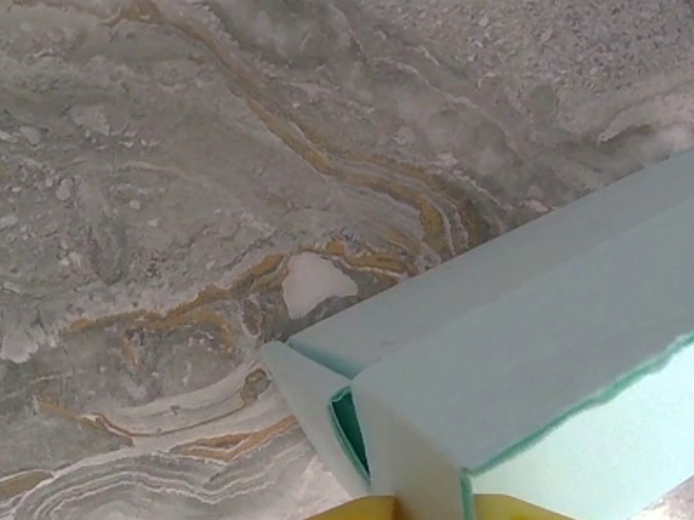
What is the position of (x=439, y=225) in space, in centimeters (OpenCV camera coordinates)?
(2.9, -1.1, 21.3)

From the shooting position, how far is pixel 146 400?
19.3 centimetres

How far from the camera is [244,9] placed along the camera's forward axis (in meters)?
0.207

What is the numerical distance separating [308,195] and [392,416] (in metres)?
0.116

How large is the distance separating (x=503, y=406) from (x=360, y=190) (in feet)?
0.407

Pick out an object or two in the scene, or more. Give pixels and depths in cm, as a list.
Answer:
- pale aqua-blue thin-card paper box (642, 327): 10.0 cm

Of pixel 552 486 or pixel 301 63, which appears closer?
pixel 552 486

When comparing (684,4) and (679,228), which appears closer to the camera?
(679,228)

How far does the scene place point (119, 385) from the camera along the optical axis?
19.2cm

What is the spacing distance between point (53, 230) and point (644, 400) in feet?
0.518

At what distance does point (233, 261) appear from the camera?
0.201m

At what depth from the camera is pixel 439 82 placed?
21.7 centimetres

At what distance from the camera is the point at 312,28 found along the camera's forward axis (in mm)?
211

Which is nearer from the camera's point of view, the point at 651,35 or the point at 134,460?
the point at 134,460

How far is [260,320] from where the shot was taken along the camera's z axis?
7.90 inches

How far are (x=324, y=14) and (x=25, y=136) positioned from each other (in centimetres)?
9.1

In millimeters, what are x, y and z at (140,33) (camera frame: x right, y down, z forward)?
(-58, -64, 201)

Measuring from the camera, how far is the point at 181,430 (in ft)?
0.637
